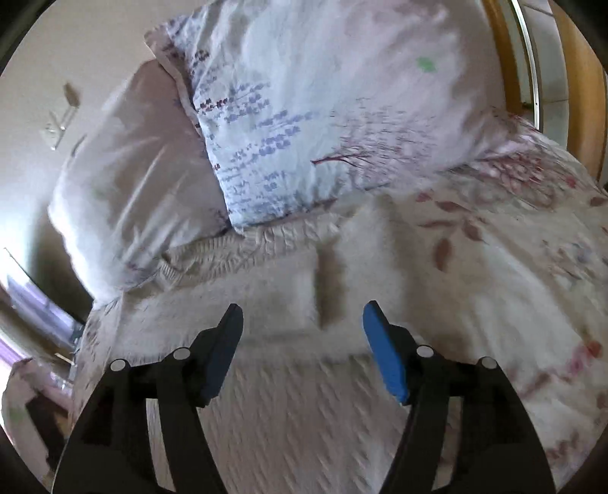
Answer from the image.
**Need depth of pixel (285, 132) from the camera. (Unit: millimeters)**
It's 239 mm away.

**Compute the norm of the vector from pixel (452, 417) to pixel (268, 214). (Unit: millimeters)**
It comes to 293 mm.

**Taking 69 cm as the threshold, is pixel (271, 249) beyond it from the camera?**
Nope

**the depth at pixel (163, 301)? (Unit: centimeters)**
Somewhere near 32.1 cm.

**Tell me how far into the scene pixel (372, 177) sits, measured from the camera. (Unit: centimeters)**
Looks like 25.2 cm.

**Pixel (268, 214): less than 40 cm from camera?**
Yep

